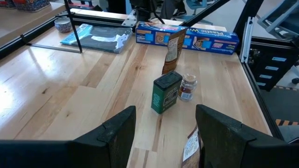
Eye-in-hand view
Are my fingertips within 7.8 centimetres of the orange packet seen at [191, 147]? no
